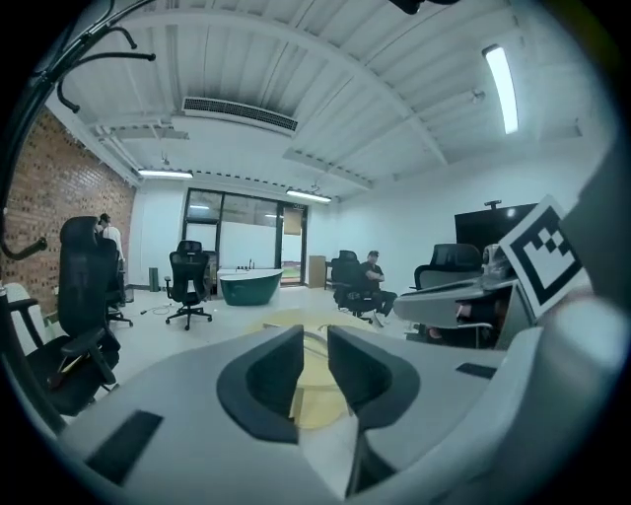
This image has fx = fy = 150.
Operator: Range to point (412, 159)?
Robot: About 3.63 m.
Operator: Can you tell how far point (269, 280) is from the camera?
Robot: About 4.15 m.
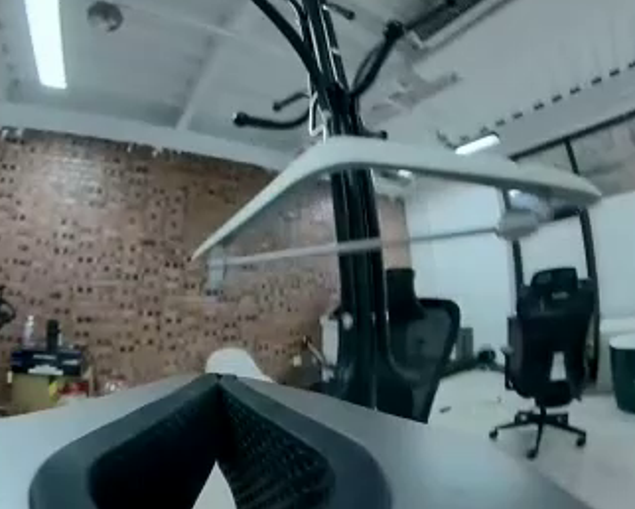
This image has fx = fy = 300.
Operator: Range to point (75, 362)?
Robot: About 2.14 m.
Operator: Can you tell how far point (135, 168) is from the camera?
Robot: About 3.28 m.
